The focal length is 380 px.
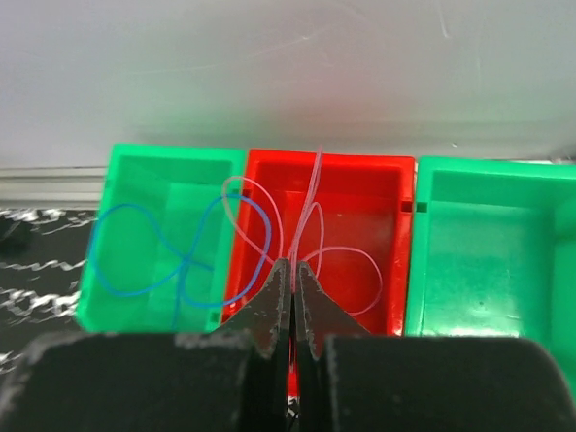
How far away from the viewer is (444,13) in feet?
0.62

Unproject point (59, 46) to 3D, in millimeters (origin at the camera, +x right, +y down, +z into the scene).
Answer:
(-141, -105, 237)

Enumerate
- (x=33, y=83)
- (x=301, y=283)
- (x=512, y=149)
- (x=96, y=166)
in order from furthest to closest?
1. (x=96, y=166)
2. (x=512, y=149)
3. (x=33, y=83)
4. (x=301, y=283)

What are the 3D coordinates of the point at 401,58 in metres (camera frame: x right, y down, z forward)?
(0.068, -0.094, 0.225)

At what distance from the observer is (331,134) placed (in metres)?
0.33

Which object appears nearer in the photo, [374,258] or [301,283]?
[301,283]

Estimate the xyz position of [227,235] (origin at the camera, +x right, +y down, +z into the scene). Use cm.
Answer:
(-4.3, 1.4, 27.4)

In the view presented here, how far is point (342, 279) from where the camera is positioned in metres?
0.32

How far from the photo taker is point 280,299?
0.10 m

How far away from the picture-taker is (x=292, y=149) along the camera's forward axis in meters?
0.37

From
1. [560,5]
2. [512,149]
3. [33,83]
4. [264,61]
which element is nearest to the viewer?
[560,5]

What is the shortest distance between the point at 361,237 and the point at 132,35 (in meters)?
0.22

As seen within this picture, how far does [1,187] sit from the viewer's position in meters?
0.50

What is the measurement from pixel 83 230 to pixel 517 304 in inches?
16.26

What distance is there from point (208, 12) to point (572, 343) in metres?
0.30

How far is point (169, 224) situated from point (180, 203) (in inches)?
0.91

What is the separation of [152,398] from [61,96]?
33.3cm

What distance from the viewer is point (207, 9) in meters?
0.20

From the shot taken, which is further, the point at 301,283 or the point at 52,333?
the point at 52,333

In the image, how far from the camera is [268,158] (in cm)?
27.7

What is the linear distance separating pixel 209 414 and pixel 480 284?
31.1 cm

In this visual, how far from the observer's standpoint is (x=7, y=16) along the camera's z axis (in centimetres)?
21.5
